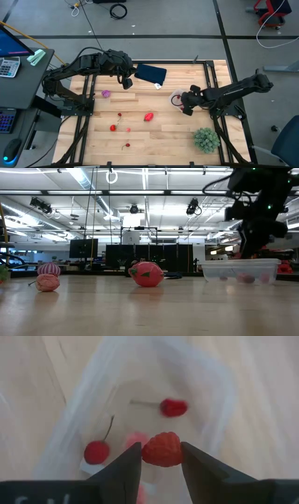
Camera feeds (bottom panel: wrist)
(1) Is it more than 200 mm from the camera to the small red raspberry at (162, 448)? Reply YES or NO.
Solution: NO
(2) The spot at pixel (95, 392) or the spot at pixel (245, 392): which one is farther away from the camera? Answer in a sentence.
Solution: Out of the spot at pixel (95, 392) and the spot at pixel (245, 392), the one further from the camera is the spot at pixel (245, 392).
(3) I'd like to know the distance between the spot at pixel (144, 429) and the small red raspberry at (162, 448). Answer in a sentence.
Solution: Between the spot at pixel (144, 429) and the small red raspberry at (162, 448), the distance is 76 mm.
(4) In this picture, how far from the camera is the spot at pixel (213, 470)? Answer in a sentence.
Solution: In this image, the depth of the spot at pixel (213, 470) is roughly 65 mm.
(5) Compute the depth of the spot at pixel (144, 429) in camera coordinates. Answer in a sentence.
Solution: From where the picture was taken, the spot at pixel (144, 429) is about 170 mm away.
